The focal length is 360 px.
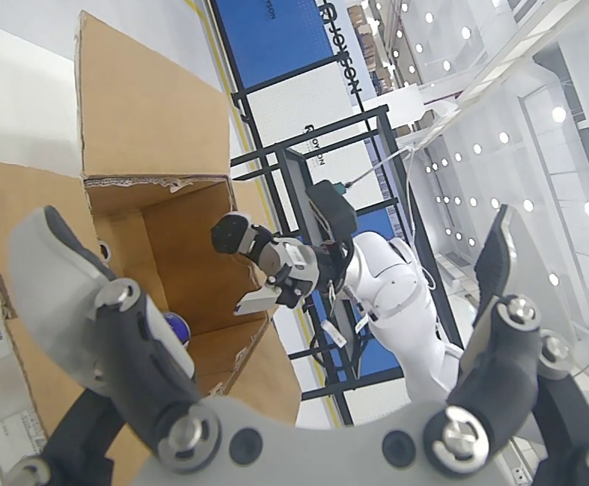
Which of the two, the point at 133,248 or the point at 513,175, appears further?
the point at 513,175

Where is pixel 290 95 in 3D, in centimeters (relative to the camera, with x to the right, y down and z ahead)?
(-4.9, -135.7, 318.9)

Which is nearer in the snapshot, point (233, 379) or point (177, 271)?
point (233, 379)

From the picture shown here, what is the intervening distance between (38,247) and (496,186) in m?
6.697

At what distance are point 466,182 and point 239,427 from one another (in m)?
6.745

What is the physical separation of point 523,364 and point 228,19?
151.71 inches

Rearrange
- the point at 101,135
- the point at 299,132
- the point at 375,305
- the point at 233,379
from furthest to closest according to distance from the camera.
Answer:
the point at 299,132
the point at 375,305
the point at 233,379
the point at 101,135

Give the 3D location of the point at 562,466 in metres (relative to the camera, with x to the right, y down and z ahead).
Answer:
(0.054, 0.045, 0.070)

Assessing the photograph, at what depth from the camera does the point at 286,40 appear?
3.125 meters

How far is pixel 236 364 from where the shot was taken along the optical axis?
1.434 ft

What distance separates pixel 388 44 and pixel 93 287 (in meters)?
6.201

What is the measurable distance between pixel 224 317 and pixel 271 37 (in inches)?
128.70

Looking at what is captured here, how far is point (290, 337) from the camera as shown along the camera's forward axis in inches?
124.57

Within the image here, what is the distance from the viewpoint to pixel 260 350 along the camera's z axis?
498mm

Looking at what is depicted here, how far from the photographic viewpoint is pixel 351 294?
47.4cm

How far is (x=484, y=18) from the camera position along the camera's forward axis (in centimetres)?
419.4

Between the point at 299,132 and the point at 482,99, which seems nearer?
the point at 299,132

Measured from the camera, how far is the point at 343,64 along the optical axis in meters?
3.088

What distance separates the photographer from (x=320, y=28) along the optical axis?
305.9 cm

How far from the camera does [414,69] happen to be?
17.623ft

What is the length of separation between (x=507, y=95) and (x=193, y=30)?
177.85 inches

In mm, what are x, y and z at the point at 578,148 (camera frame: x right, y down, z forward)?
(3729, -1204, 4224)

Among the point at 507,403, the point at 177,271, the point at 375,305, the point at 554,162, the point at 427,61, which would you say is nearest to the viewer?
the point at 507,403
